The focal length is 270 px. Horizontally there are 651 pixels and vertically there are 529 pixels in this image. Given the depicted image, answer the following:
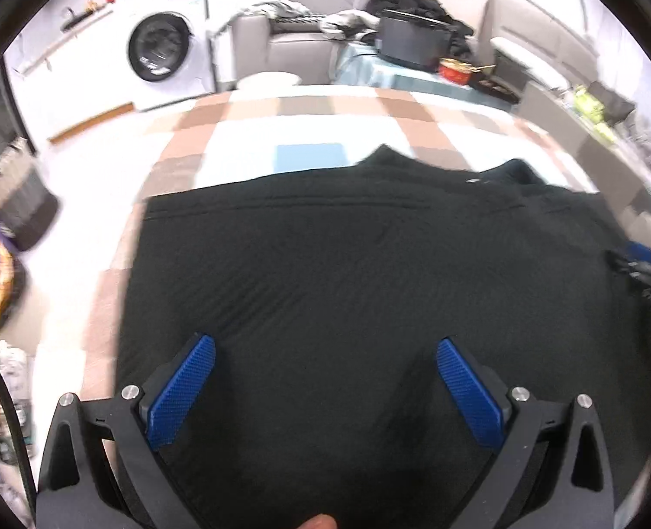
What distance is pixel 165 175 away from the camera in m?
0.174

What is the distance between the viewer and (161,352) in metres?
0.101

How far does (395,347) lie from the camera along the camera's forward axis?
4.29 inches

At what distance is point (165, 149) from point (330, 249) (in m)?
0.189

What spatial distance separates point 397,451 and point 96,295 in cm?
17.6

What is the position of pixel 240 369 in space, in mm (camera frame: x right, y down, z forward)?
(-35, 43, 101)

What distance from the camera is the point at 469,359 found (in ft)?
0.269

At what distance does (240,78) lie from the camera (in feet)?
3.555

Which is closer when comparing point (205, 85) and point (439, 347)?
point (439, 347)

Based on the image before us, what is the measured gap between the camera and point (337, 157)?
7.27 inches

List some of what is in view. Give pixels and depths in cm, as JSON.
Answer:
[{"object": "black shirt", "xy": [356, 269], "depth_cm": 12.8}, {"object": "checked desk", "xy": [246, 117], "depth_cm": 22.4}]

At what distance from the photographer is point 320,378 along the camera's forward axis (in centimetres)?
10.1

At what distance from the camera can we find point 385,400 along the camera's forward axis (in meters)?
0.097

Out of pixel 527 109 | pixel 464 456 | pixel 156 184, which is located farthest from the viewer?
pixel 527 109

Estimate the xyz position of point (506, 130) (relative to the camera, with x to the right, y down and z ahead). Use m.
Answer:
(0.237, -0.174, 0.258)

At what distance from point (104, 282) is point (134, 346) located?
0.053 m

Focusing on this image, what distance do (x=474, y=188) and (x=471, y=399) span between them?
0.156 m

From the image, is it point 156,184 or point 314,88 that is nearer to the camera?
point 156,184
